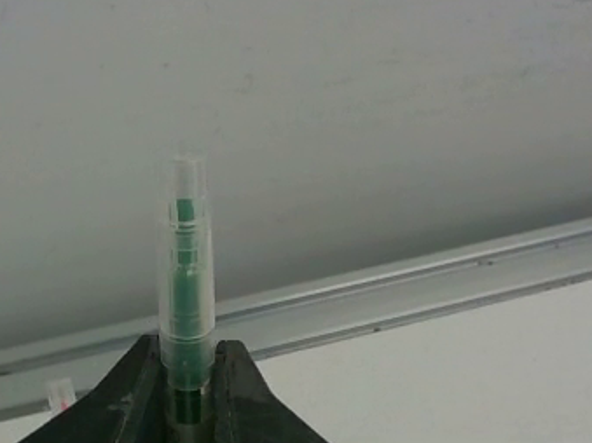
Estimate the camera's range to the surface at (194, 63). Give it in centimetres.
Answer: 32.0 centimetres
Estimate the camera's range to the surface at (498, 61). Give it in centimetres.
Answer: 37.6 centimetres
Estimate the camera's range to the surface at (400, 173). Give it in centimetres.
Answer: 40.6 centimetres
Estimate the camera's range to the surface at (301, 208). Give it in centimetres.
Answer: 40.0 centimetres
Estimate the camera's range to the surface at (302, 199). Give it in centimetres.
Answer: 39.6 centimetres
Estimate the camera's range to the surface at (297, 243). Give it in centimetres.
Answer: 41.7 centimetres
